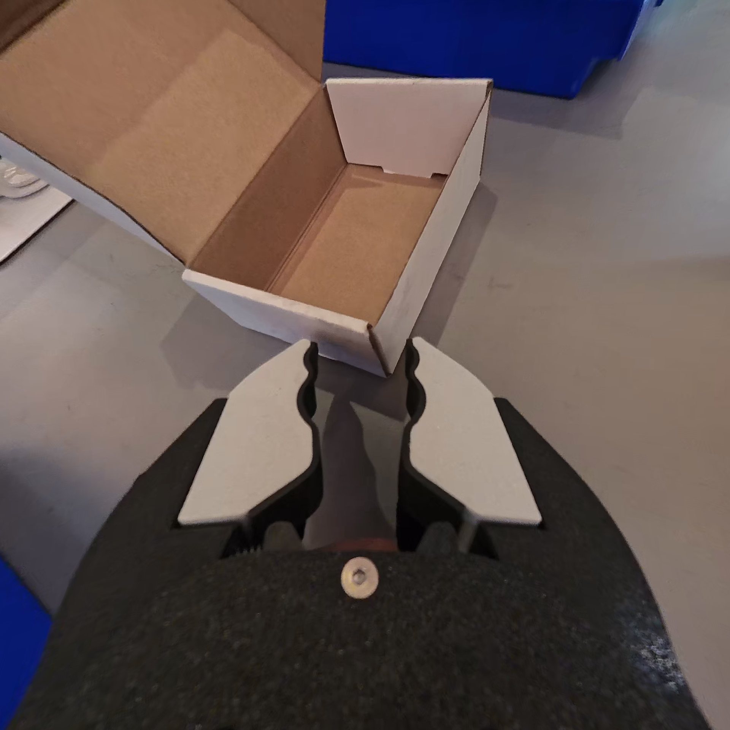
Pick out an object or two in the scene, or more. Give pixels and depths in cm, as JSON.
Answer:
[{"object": "grey worktop", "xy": [592, 316], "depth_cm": 15.9}, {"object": "grey tabletop", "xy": [592, 276], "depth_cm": 16.7}, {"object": "mailer box", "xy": [430, 253], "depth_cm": 15.6}]

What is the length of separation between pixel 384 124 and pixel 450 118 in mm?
44

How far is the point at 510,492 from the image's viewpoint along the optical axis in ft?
0.216

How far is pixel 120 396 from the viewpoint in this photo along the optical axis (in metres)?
0.198

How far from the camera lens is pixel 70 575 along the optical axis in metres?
0.160

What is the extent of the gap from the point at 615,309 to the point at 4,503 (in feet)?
1.196

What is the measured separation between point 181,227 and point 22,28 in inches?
3.60

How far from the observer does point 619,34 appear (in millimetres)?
177

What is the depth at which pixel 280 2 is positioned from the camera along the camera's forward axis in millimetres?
166

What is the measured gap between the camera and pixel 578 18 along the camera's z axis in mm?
181

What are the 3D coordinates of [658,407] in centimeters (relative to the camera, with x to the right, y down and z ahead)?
(13.2, 1.9, 13.7)

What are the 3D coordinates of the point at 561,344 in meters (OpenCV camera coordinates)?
(0.100, -0.011, 0.156)

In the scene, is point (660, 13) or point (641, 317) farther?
point (660, 13)

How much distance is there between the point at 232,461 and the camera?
73 millimetres

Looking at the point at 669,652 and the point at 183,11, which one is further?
the point at 183,11

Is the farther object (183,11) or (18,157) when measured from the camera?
(183,11)

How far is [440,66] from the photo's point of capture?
247 mm

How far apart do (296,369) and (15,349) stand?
276mm
